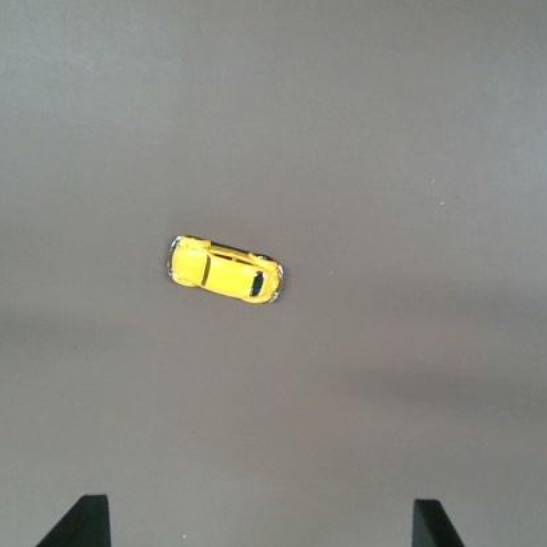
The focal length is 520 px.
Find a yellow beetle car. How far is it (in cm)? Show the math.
Location: (218, 267)
Endpoints: (168, 255), (280, 285)
Span in the image = √((280 - 168)² + (285 - 255)²) = 116 px
Real span ≈ 11.1 cm
Depth = focal length × real span / span in the image = 520 × 11.1 / 116 = 49.8 cm
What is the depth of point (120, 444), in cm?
57.2
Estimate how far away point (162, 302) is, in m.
0.53
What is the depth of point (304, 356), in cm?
54.5
